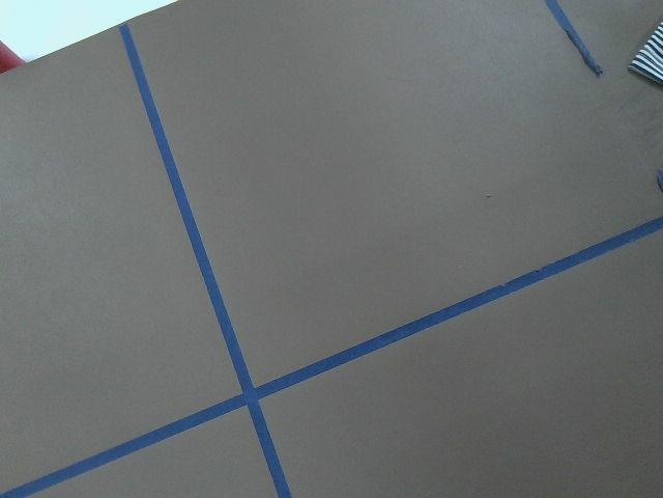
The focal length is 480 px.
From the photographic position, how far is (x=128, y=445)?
1.332ft

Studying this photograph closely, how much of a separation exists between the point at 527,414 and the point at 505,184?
0.646ft

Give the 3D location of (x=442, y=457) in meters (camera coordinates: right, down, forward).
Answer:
(0.089, 0.164, 0.386)

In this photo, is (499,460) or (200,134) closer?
(499,460)

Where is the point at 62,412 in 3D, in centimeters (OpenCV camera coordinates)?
(-23.3, 13.9, 41.6)

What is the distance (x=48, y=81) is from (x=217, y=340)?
1.059ft

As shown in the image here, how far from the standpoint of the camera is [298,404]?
404 mm

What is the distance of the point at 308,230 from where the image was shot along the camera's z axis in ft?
1.43

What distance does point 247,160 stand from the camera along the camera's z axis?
17.94 inches

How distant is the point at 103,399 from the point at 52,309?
0.316 ft

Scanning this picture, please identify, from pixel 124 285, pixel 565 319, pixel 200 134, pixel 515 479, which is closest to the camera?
pixel 515 479

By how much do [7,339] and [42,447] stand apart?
102 mm

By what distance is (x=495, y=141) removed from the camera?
0.44 meters

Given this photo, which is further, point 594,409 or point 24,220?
point 24,220

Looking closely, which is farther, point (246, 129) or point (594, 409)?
point (246, 129)

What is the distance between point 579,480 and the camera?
37.5cm

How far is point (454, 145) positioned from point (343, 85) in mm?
121

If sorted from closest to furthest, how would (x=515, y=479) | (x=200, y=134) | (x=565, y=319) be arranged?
(x=515, y=479), (x=565, y=319), (x=200, y=134)

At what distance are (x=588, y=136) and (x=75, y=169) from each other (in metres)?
0.48

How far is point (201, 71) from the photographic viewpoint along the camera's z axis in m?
0.48

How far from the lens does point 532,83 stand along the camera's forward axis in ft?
1.48

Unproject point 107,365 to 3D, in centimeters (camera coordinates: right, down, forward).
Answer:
(-19.7, 10.0, 42.2)

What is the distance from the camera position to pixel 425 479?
0.38 meters
